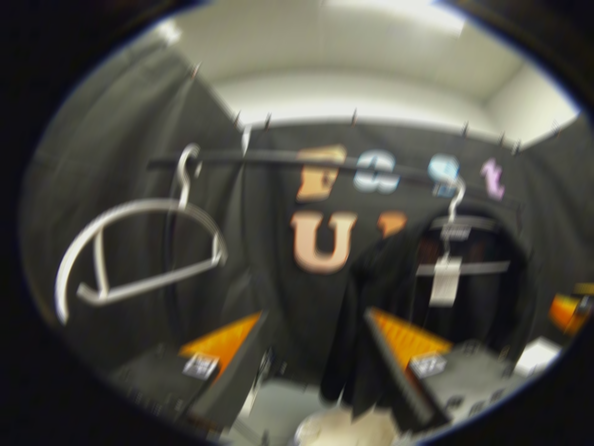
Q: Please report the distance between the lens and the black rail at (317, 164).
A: 11.1 in
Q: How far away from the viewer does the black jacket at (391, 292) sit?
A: 12.3 in
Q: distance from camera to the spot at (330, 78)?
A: 52.4 in
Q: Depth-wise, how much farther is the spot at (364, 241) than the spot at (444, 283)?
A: 28.0 in
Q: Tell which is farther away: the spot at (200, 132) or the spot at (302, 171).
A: the spot at (302, 171)
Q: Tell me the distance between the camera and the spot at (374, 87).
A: 48.8 in
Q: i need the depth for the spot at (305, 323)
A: 41.0 in
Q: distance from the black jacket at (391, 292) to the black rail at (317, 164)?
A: 11.1 in
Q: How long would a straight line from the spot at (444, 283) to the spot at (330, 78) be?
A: 76.1 in
